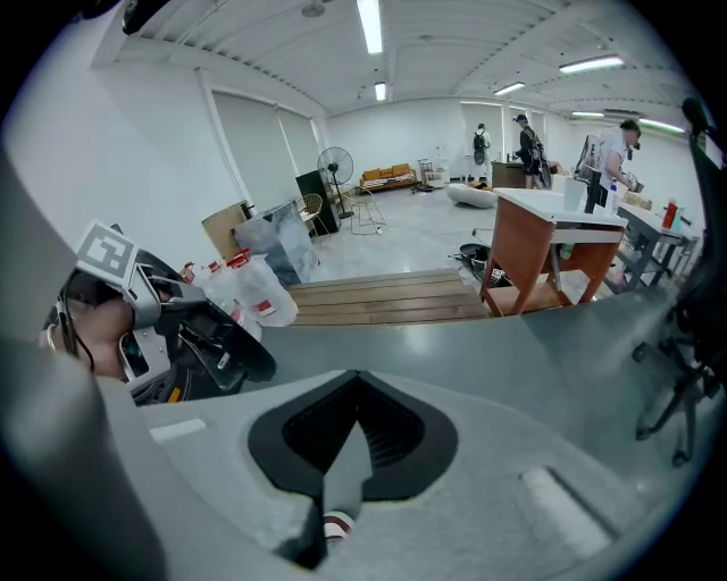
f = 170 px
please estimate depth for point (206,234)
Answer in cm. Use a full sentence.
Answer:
Point (206,234) appears at a camera distance of 111.5cm.
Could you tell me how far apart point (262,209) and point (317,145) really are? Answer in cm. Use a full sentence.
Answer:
Between point (262,209) and point (317,145), the distance is 321.6cm.
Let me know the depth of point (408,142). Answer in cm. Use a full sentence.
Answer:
The range from the camera to point (408,142) is 398.7cm.
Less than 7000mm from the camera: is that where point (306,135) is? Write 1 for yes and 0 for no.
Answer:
1
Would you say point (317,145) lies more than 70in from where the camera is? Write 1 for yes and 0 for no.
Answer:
1
